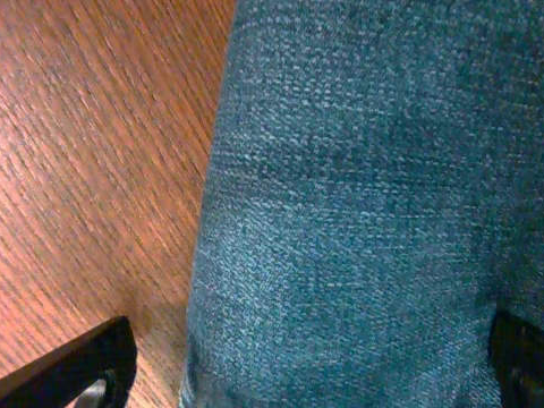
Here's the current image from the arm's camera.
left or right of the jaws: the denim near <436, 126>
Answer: right
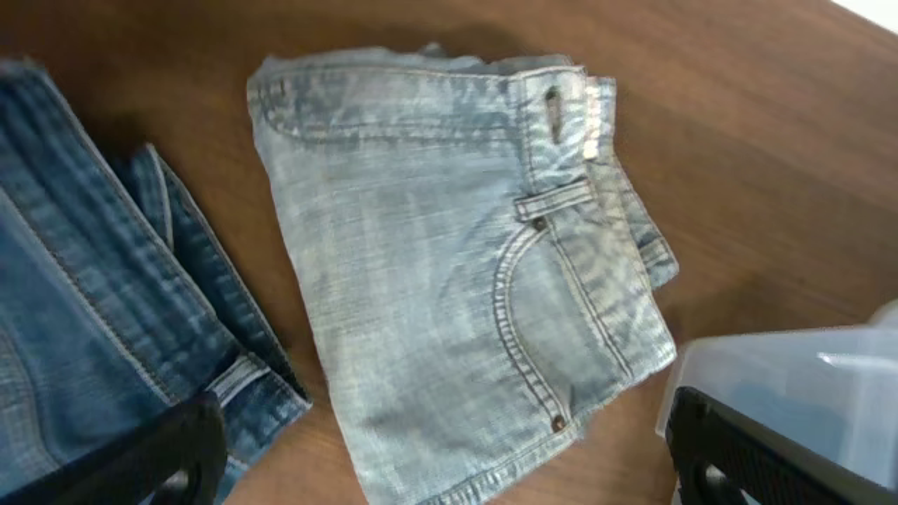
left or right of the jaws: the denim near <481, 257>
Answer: right
